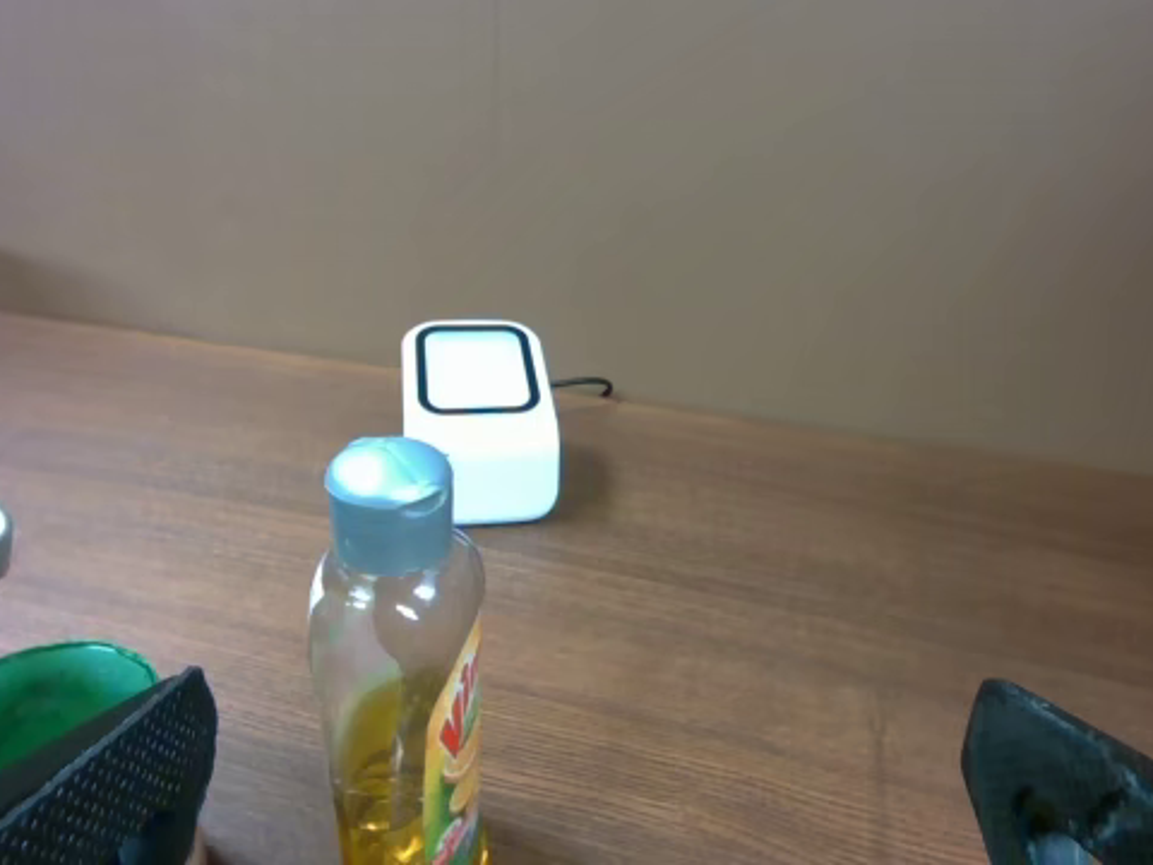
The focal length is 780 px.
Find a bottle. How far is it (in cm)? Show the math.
Position in the image: (397, 589)
Edges: (310, 652), (476, 650)
Span in the image = sqrt((476 - 310)**2 + (652 - 650)**2) = 166 px
Real span ~ 4.3 cm
Depth = focal length * real span / span in the image = 780 * 4.3 / 166 = 20.2 cm
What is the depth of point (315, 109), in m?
0.601
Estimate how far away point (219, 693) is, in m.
0.333
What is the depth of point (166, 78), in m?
0.616
